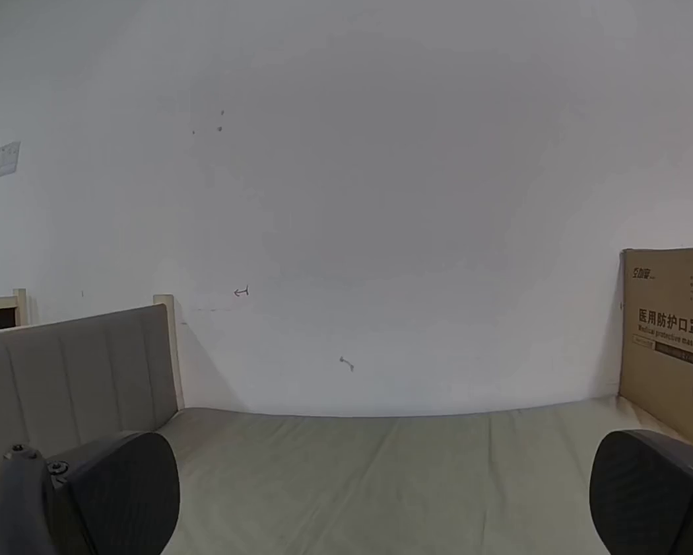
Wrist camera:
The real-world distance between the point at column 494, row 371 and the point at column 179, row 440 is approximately 0.95 m.
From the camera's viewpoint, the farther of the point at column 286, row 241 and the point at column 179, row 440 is the point at column 286, row 241.
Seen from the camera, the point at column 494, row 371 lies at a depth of 1.08 m.
